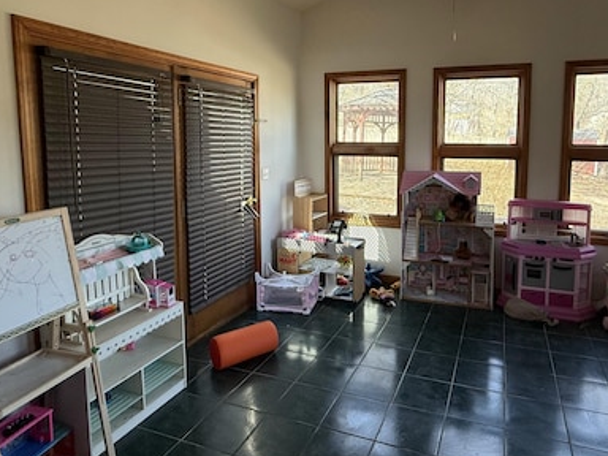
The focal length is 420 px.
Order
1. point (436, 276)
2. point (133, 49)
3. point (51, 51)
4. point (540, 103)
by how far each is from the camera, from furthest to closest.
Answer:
point (436, 276), point (540, 103), point (133, 49), point (51, 51)

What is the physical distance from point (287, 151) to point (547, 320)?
2.80 metres

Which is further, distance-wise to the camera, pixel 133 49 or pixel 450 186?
pixel 450 186

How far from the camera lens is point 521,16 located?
10.5 ft

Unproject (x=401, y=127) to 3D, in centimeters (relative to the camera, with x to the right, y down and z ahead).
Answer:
(98, -100, 391)

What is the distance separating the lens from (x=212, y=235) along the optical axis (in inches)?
132

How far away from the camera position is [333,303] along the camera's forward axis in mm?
3922

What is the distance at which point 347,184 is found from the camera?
4.38 metres

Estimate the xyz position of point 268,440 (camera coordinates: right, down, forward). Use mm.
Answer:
(-144, 1034, 2293)

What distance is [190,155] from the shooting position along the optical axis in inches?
121

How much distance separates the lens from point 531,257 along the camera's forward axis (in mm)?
3372

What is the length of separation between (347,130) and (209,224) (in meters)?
1.76

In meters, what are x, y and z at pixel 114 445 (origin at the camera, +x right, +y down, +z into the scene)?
(-0.89, 1.03, 2.39)

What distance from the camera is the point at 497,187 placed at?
145 inches

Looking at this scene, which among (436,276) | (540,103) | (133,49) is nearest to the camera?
(133,49)

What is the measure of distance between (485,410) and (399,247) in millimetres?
2023

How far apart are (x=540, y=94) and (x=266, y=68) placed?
2465mm

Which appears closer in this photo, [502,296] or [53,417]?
[53,417]

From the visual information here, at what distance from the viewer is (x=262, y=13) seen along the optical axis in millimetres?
3541

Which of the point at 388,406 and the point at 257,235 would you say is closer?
the point at 388,406

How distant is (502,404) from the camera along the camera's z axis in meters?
2.38

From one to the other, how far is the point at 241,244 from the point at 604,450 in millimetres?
2779

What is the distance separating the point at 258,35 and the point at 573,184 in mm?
3099
